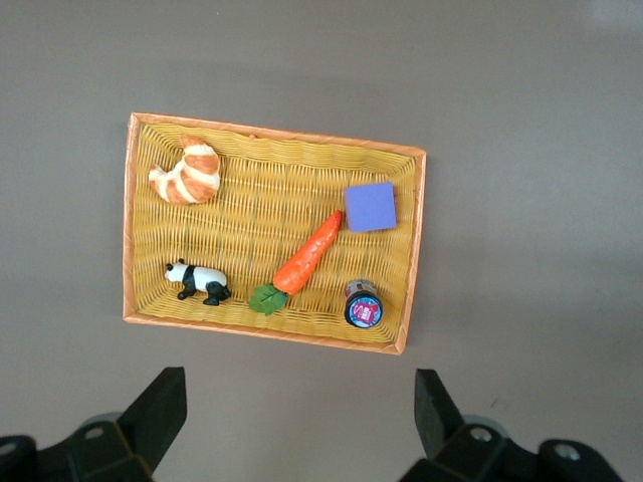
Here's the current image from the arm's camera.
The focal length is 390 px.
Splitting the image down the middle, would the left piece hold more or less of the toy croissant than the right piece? more
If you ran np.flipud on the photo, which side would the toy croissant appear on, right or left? left
